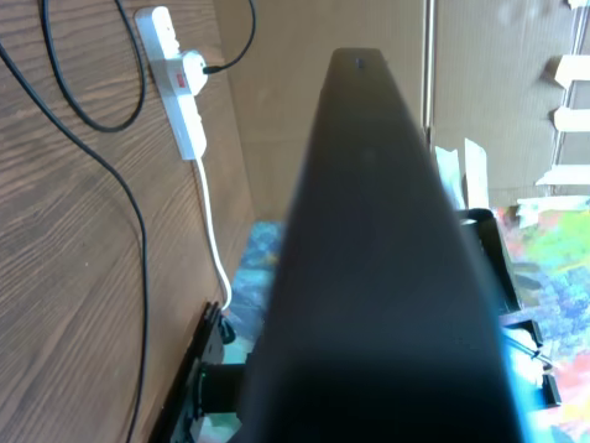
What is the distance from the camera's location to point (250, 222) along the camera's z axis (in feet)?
3.336

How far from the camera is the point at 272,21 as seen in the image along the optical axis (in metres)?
0.841

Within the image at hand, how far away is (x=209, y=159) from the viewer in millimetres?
741

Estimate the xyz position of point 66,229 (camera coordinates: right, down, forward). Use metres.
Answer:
(-0.198, 0.007, 0.361)

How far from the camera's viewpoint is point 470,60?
840 millimetres

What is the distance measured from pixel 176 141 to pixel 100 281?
267 mm

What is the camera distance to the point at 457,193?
991mm

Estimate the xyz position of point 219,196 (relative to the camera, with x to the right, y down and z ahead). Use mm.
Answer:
(-143, -48, 783)

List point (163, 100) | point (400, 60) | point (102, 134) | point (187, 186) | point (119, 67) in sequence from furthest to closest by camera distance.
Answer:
point (400, 60), point (187, 186), point (163, 100), point (119, 67), point (102, 134)

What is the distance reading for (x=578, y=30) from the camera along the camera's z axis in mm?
797

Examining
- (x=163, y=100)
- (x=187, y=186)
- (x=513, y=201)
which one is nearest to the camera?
(x=163, y=100)

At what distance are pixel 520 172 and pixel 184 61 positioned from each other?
819mm

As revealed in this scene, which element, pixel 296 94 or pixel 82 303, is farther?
pixel 296 94

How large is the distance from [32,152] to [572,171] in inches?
42.63

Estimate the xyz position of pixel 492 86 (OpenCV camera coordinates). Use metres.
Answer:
(0.440, -0.301, 0.862)

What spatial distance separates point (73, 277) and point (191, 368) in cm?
25.6

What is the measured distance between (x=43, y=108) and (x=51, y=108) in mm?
22

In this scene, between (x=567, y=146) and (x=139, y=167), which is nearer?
(x=139, y=167)

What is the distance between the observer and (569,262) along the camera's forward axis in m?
1.071

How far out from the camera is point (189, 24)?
0.699m

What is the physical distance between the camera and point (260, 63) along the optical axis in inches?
34.80

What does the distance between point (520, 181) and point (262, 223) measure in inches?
26.16

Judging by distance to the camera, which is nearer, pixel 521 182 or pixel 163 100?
pixel 163 100
